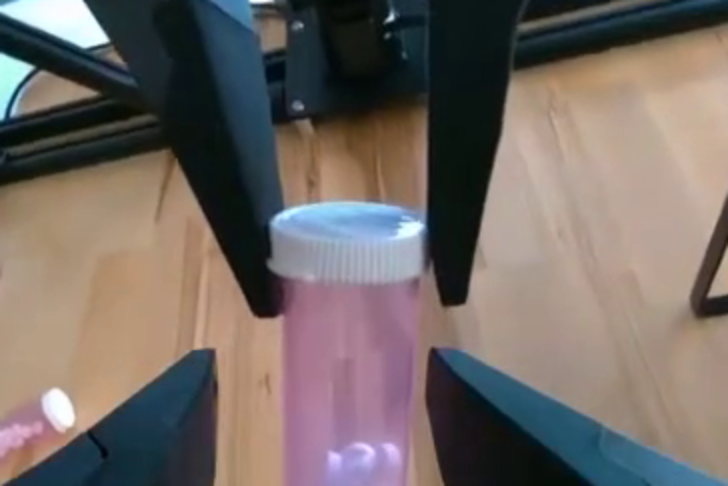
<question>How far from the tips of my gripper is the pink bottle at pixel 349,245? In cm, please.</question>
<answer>Distance is 2.5 centimetres.</answer>
